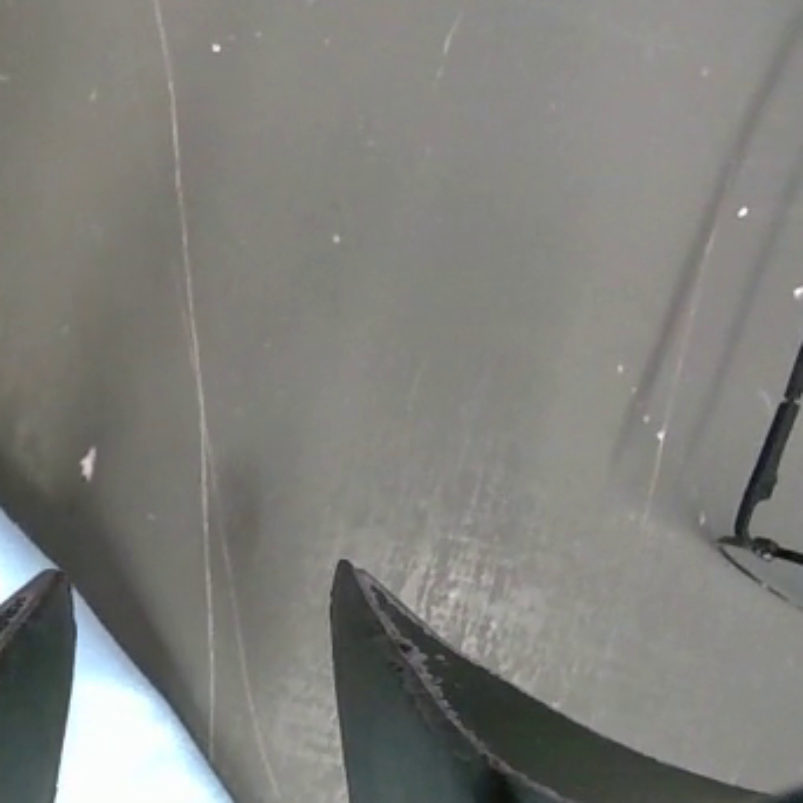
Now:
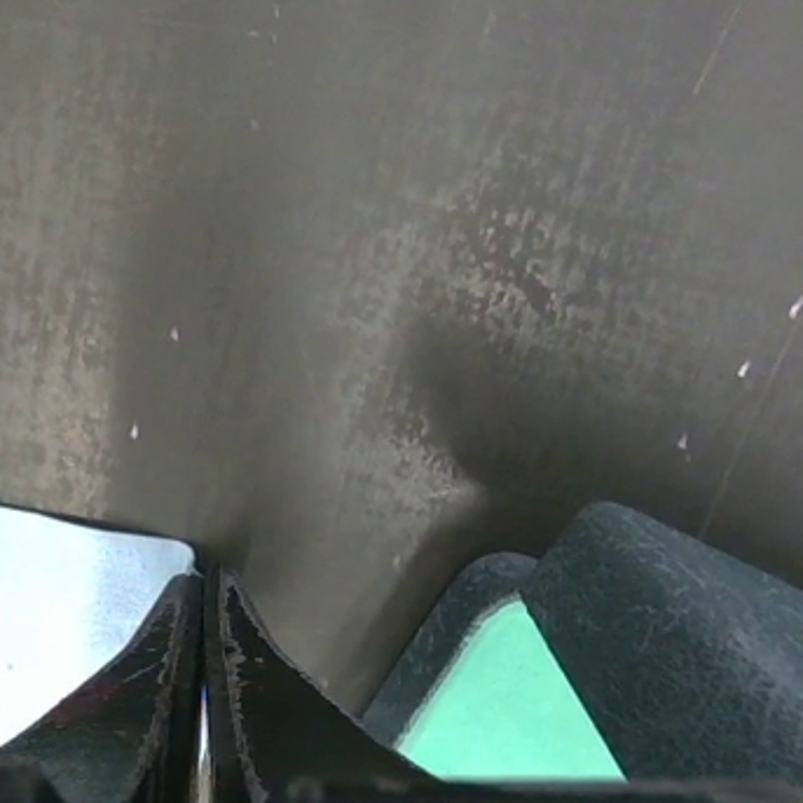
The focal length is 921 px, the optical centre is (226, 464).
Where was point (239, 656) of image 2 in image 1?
on the gripper
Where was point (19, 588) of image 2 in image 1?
out of view
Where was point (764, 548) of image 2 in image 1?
out of view
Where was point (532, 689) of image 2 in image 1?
out of view
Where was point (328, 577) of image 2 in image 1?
out of view
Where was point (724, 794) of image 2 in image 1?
on the gripper
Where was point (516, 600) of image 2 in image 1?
out of view
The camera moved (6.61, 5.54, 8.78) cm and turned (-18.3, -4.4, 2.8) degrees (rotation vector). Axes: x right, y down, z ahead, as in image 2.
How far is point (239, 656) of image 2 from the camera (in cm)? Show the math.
In image 1: it moves with the camera, so can't triangulate
Estimated depth ≈ 10.6 cm
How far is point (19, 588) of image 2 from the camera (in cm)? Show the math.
In image 1: out of view, so can't triangulate
Estimated depth ≈ 15.2 cm
